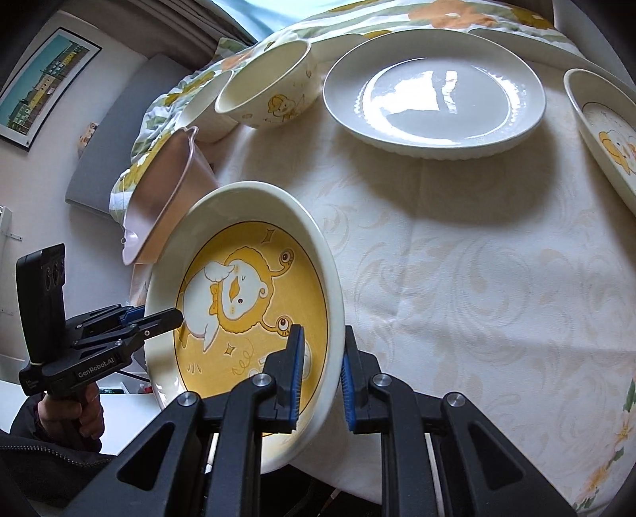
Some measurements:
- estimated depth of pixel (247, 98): 20 centimetres.
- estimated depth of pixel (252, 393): 7 centimetres.
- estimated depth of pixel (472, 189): 12 centimetres.
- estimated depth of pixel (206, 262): 18 centimetres.
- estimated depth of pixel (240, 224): 17 centimetres.
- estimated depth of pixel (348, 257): 14 centimetres.
